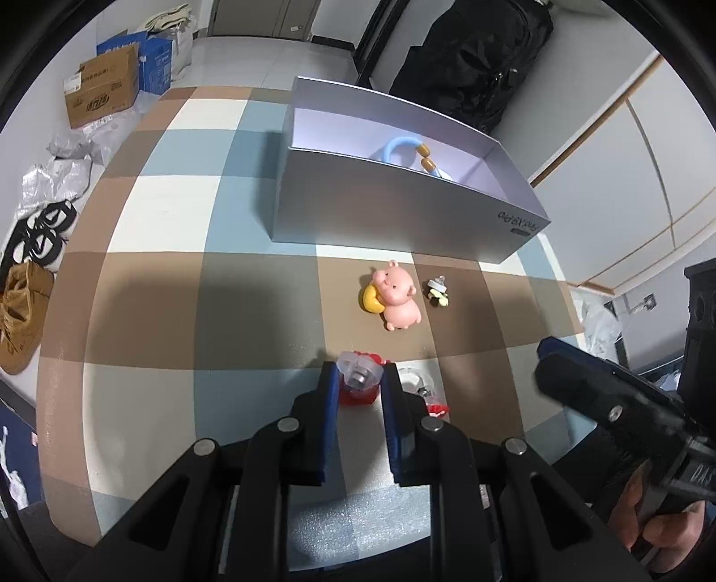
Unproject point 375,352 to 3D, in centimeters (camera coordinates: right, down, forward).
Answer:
(0.9, 2.4, 13.9)

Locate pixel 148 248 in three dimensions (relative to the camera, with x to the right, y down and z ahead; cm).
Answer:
(-11.3, -3.1, 11.5)

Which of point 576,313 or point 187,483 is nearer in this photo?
point 187,483

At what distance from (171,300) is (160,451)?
0.071 meters

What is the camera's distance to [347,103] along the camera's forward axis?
0.154 meters

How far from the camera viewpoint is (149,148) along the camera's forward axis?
5.43 inches

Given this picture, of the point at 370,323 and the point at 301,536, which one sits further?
the point at 370,323

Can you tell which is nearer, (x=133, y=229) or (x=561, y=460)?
(x=133, y=229)

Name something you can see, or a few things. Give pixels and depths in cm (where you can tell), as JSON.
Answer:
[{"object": "open grey box", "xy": [402, 210], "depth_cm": 13.6}, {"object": "red-and-clear charm", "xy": [358, 384]}]

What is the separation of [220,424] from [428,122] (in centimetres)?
23.6

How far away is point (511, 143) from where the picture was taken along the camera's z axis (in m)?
0.400

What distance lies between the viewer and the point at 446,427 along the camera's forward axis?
0.074m

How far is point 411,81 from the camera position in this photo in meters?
0.424

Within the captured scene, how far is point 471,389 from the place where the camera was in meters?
0.149

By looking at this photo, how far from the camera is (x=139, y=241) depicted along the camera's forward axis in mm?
114

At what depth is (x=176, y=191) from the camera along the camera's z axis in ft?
0.441

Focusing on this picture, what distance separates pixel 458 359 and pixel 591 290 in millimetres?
1403

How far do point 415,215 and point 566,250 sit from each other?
0.761 meters
